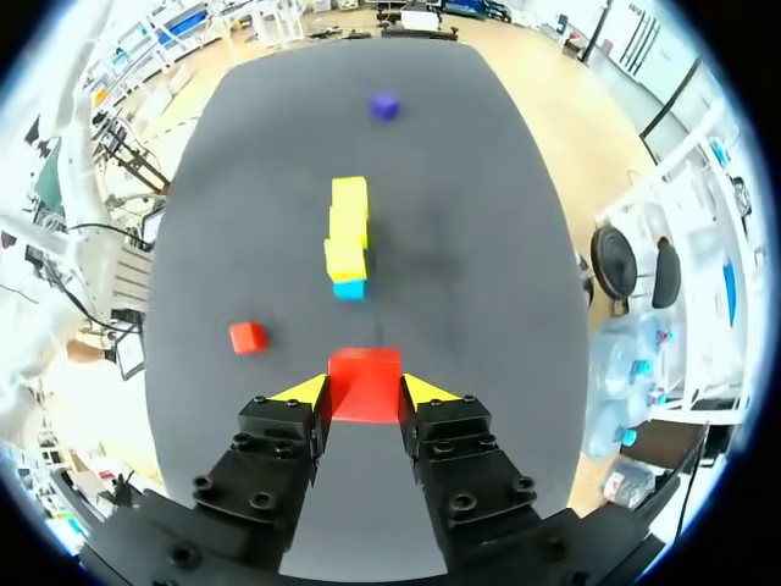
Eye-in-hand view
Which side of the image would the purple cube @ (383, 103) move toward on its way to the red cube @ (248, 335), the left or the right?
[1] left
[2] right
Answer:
1
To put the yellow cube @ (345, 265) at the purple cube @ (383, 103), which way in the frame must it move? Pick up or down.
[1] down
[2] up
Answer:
2
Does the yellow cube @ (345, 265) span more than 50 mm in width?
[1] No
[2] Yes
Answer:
1
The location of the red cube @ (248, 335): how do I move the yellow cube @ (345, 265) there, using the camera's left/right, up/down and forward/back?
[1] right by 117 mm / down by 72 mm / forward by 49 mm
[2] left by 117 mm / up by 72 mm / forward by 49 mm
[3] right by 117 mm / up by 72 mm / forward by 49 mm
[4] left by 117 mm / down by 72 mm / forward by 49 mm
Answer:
4
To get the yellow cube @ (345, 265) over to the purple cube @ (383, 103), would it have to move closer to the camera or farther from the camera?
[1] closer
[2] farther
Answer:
2
